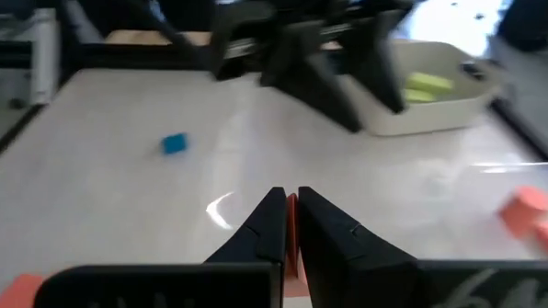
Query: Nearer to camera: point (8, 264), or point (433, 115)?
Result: point (8, 264)
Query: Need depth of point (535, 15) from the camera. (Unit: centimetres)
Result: approximately 252.6 centimetres
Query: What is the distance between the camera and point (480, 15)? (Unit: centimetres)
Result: approximately 321.5 centimetres
